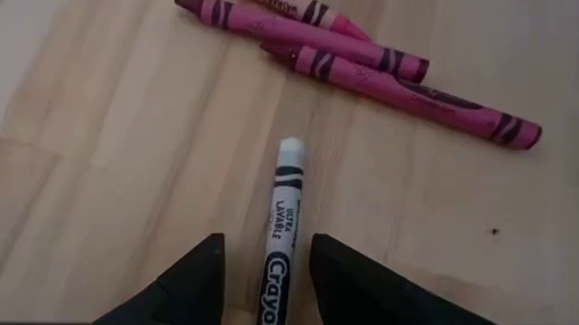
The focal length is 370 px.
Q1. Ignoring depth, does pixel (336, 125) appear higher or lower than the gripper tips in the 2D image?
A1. Higher.

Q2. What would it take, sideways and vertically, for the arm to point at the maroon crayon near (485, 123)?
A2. Right: 66 mm and up: 36 mm.

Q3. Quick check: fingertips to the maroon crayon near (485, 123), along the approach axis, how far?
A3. 17 mm.

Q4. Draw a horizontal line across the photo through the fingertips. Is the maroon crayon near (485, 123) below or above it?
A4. Above.

